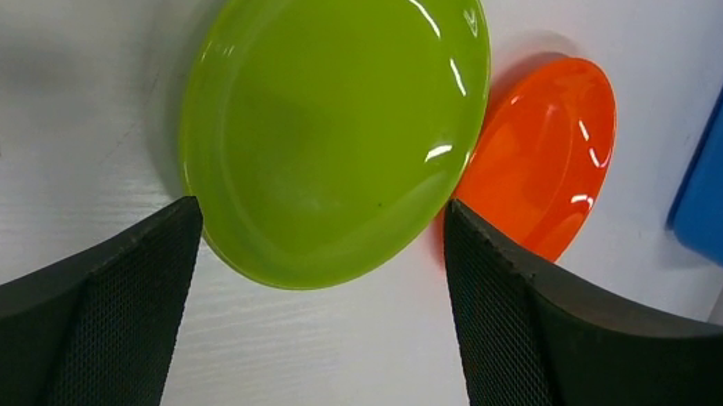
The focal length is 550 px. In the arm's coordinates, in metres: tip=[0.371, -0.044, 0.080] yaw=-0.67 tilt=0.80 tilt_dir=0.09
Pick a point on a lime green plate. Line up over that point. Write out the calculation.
Lime green plate: at (335, 100)
Spot straight below the gripper: (225, 145)
Gap right in the image ≈ 0.049 m
Gap up in the image ≈ 0.007 m
Image right, in the arm's axes = (cos(yaw), sin(yaw)) = (cos(-0.67), sin(-0.67)) = (0.784, -0.621)
Image up, in the arm's axes = (-sin(yaw), cos(yaw)) = (0.621, 0.784)
Move = gap right · image right + gap up · image up = 0.049 · (0.784, -0.621) + 0.007 · (0.621, 0.784) = (0.043, -0.025) m
Target = tip + move = (0.371, -0.044) + (0.043, -0.025) = (0.414, -0.069) m
Length of the move = √(0.043² + (-0.025)²) = 0.050 m
Lined up already (within 0.02 m)? 0.050 ≥ 0.02, so no
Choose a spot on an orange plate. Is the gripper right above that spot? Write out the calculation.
Orange plate: at (538, 167)
Spot straight below the gripper: (225, 145)
Gap right in the image ≈ 0.204 m
Gap up in the image ≈ -0.061 m
Image right, in the arm's axes = (cos(yaw), sin(yaw)) = (cos(-0.67), sin(-0.67)) = (0.784, -0.621)
Image up, in the arm's axes = (-sin(yaw), cos(yaw)) = (0.621, 0.784)
Move = gap right · image right + gap up · image up = 0.204 · (0.784, -0.621) + (-0.061) · (0.621, 0.784) = (0.122, -0.175) m
Target = tip + move = (0.371, -0.044) + (0.122, -0.175) = (0.493, -0.219) m
Length of the move = √(0.122² + (-0.175)²) = 0.213 m
Lined up (within 0.02 m)? 0.213 ≥ 0.02, so no
